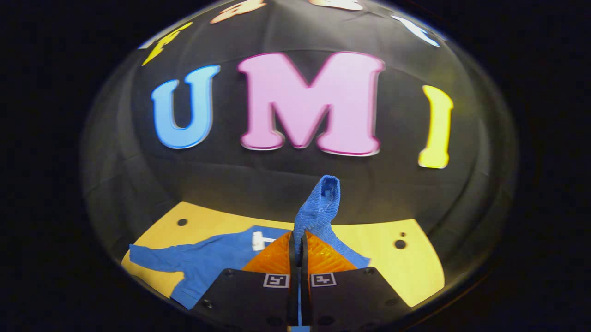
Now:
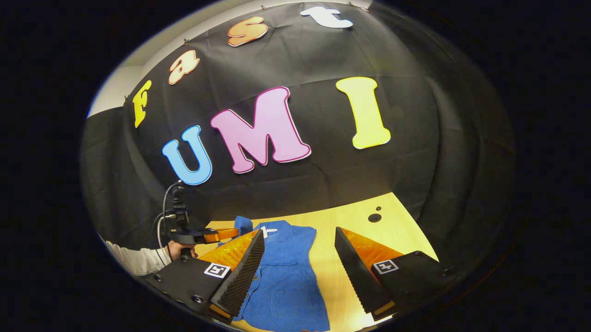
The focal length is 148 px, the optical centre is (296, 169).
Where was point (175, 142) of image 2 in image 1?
[174, 83]
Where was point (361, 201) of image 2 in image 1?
[384, 222]
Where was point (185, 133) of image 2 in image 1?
[194, 73]
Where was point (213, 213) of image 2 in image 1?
[187, 192]
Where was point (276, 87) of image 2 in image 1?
[366, 54]
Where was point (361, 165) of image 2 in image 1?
[413, 185]
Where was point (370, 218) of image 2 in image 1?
[396, 244]
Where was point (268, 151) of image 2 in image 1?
[316, 128]
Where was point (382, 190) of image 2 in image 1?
[407, 215]
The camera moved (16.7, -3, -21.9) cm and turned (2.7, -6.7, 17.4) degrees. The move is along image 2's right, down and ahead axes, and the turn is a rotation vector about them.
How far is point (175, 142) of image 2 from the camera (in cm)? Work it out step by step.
Match in image 1: (174, 83)
Lens distortion: too large to triangulate
Depth ≈ 56.2 cm
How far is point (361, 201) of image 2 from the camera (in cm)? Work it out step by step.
Match in image 1: (384, 222)
Lens distortion: too large to triangulate
Depth ≈ 65.7 cm
